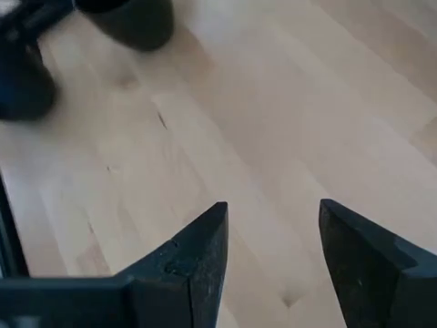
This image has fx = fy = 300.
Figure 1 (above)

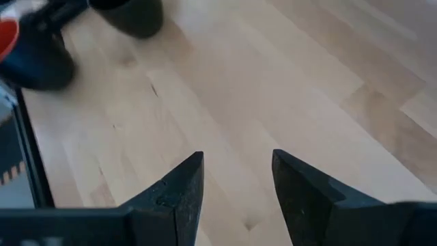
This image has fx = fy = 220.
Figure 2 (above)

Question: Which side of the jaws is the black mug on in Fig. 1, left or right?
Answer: Left.

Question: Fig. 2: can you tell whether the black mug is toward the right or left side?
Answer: Left.

